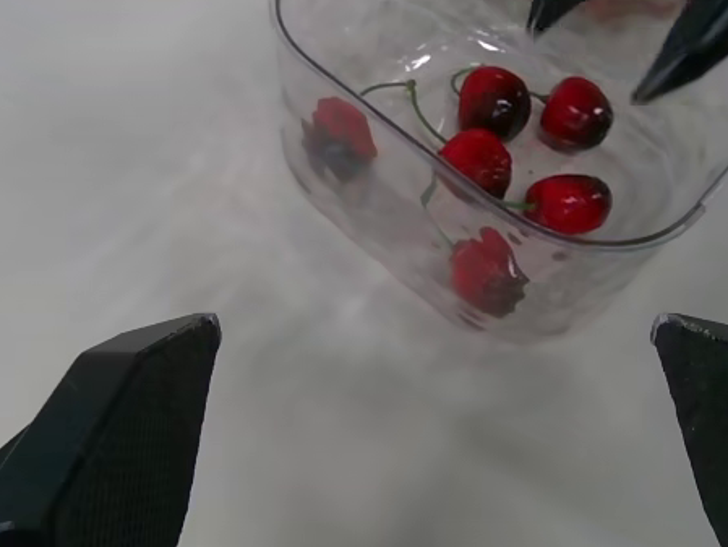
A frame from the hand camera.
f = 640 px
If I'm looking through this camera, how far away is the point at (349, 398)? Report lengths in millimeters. Close to 216 mm.
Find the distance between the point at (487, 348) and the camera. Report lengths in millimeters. 231 mm.
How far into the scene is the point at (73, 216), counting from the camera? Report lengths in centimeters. About 24.9 cm from the camera.
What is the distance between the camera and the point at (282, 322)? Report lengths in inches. It's roughly 9.1 in from the lens.
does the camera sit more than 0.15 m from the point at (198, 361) No
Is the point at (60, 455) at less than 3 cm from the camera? No
